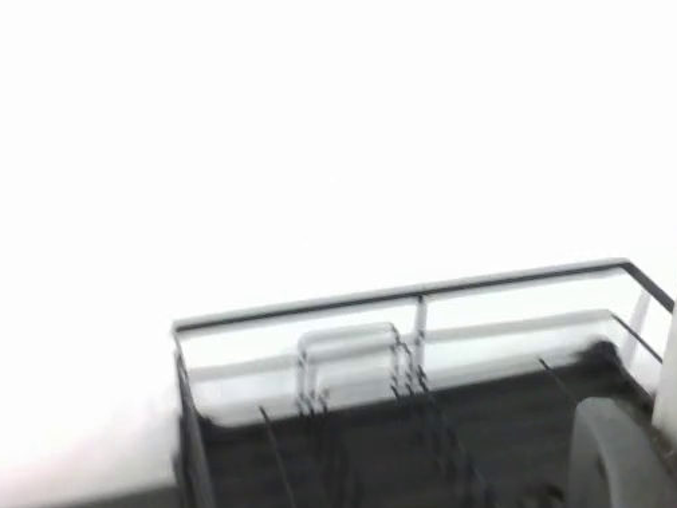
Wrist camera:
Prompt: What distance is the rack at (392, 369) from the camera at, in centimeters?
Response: 76.5cm

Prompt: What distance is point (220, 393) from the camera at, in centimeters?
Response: 72.5cm

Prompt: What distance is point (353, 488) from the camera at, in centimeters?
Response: 68.5cm

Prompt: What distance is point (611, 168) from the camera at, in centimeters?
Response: 69.7cm

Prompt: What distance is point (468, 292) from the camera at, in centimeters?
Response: 73.5cm

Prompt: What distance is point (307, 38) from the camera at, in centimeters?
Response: 55.9cm

